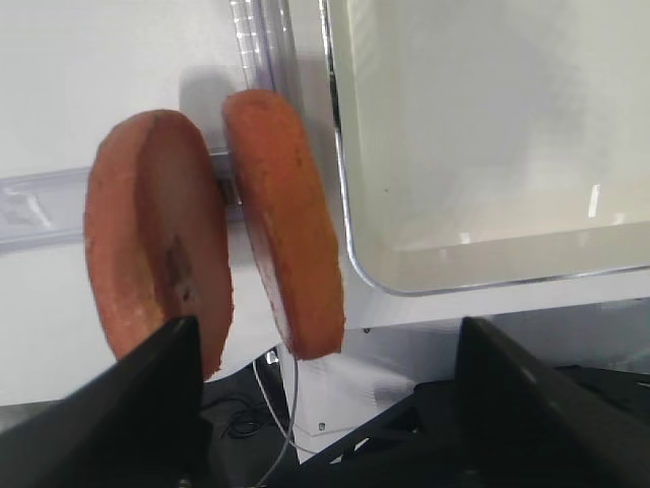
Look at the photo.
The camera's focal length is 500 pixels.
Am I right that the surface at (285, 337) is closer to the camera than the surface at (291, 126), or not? Nope
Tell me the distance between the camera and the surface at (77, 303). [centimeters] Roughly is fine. 25 centimetres
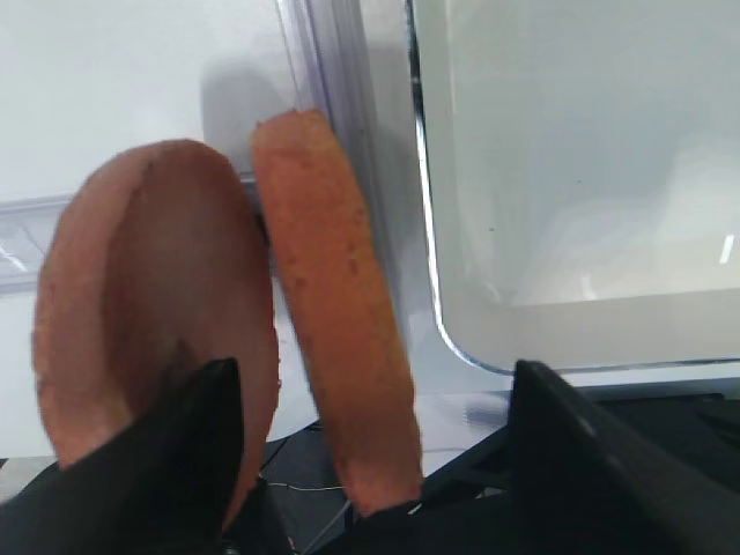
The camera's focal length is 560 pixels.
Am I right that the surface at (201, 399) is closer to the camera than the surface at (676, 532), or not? Nope
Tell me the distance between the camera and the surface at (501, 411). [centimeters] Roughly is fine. 54 centimetres
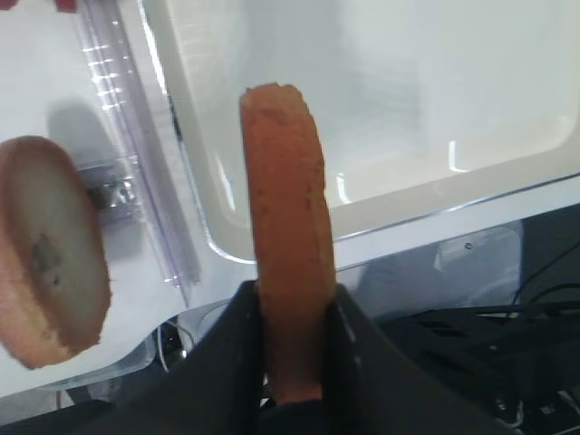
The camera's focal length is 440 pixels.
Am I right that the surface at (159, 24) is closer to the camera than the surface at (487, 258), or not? Yep
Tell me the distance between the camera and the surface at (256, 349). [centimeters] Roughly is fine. 10 centimetres
